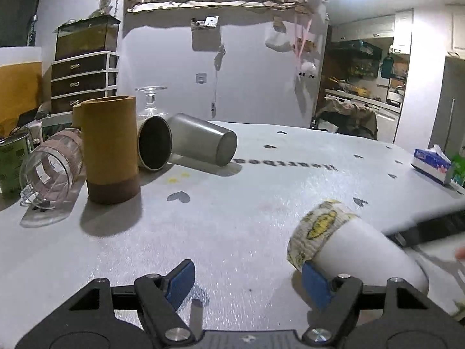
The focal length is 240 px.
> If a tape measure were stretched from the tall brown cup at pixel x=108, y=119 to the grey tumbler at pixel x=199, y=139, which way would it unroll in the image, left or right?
right
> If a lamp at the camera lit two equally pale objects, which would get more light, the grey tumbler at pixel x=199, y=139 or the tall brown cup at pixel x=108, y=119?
the tall brown cup
